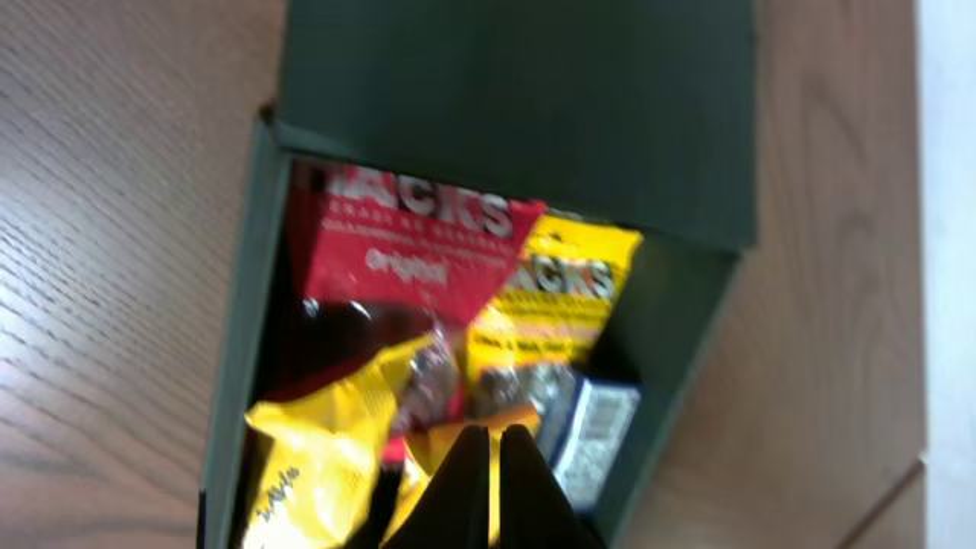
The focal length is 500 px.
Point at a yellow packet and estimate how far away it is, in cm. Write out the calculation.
Position in the image: (327, 429)
Edges: (249, 410), (380, 459)
Span in the image = sqrt((380 - 249)**2 + (459 - 410)**2) = 140 px
Actual span ~ 4.5 cm
Depth = focal length * actual span / span in the image = 500 * 4.5 / 140 = 16.1 cm
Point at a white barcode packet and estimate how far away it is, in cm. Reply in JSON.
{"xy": [590, 410], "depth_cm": 23.6}
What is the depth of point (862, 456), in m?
0.601
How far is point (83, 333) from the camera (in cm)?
18.9
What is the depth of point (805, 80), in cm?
30.4
